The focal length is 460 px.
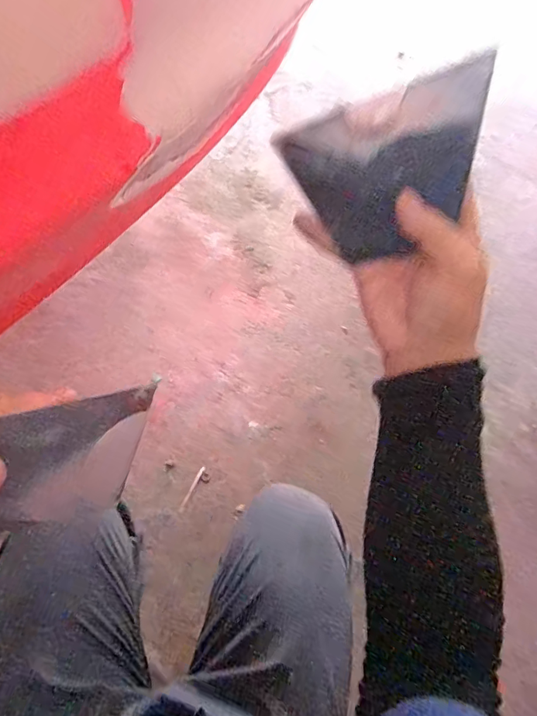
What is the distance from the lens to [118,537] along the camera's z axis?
1.768 feet

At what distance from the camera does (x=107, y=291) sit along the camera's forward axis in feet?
3.255

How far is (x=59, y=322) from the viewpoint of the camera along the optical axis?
3.128 ft

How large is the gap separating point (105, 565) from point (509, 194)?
43.39 inches

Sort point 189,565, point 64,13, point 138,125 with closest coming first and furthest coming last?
point 64,13
point 138,125
point 189,565

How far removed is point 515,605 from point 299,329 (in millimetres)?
631

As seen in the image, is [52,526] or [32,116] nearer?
[32,116]

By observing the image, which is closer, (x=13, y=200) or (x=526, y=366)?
(x=13, y=200)

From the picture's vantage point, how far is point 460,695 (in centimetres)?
28.6

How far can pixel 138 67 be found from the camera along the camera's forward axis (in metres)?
0.226

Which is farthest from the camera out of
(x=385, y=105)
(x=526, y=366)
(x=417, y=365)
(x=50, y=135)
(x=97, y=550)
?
(x=526, y=366)

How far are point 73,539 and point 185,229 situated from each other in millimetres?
729

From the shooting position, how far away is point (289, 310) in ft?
3.157

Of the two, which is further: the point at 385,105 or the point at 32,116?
the point at 385,105

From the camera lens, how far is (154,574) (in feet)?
2.528

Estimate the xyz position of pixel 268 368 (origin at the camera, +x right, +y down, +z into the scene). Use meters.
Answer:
(0.001, 0.021, 0.905)

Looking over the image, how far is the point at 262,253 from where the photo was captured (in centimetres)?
101.2

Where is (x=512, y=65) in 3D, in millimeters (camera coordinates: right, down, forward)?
(631, -755, 1197)

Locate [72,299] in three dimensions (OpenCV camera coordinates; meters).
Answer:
(-0.411, -0.124, 0.974)

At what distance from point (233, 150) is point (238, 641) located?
3.476 feet

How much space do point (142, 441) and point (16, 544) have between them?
1.289 ft

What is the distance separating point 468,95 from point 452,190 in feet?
0.164

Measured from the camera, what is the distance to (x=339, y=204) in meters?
0.321
